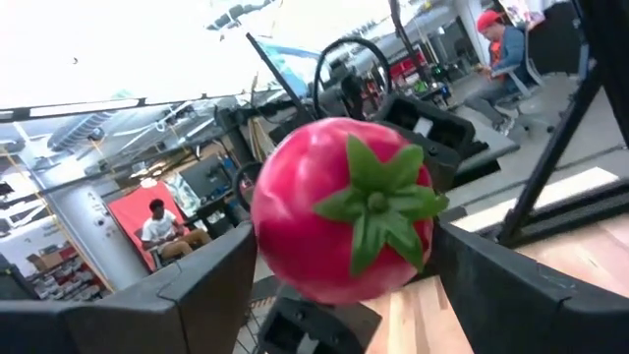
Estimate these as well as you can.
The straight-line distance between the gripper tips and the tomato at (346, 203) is 1.7 centimeters.
